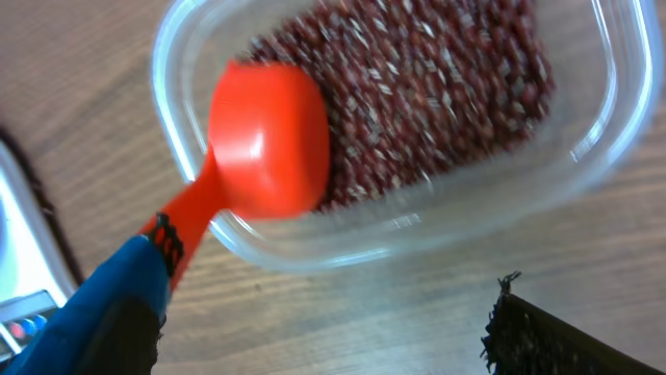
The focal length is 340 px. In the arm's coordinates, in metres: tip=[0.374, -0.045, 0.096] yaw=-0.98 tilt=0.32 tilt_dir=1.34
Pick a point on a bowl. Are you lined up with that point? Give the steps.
Bowl: at (599, 35)
Going straight down, the gripper lands at: (370, 211)
Error right in the image ≈ 0.103 m
Error up in the image ≈ 0.090 m
Image right, in the arm's axes = (cos(yaw), sin(yaw)) = (cos(-0.98), sin(-0.98)) = (0.557, -0.830)
Image up, in the arm's axes = (-sin(yaw), cos(yaw)) = (0.830, 0.557)
Move = error right * image right + error up * image up = 0.103 * (0.557, -0.830) + 0.090 * (0.830, 0.557) = (0.132, -0.035) m
New position = tip + move = (0.374, -0.045) + (0.132, -0.035) = (0.506, -0.080) m
Length of the move = sqrt(0.132^2 + (-0.035)^2) = 0.137 m
Lined up (within 0.02 m)? 0.137 >= 0.02, so no
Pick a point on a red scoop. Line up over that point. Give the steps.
Red scoop: at (262, 152)
Going straight down, the gripper lands at: (370, 211)
Error right in the image ≈ -0.033 m
Error up in the image ≈ 0.040 m
Image right, in the arm's axes = (cos(yaw), sin(yaw)) = (cos(-0.98), sin(-0.98)) = (0.557, -0.830)
Image up, in the arm's axes = (-sin(yaw), cos(yaw)) = (0.830, 0.557)
Move = error right * image right + error up * image up = -0.033 * (0.557, -0.830) + 0.040 * (0.830, 0.557) = (0.015, 0.050) m
New position = tip + move = (0.374, -0.045) + (0.015, 0.050) = (0.389, 0.005) m
Length of the move = sqrt(0.015^2 + 0.050^2) = 0.052 m
Lined up already (within 0.02 m)? 0.052 >= 0.02, so no
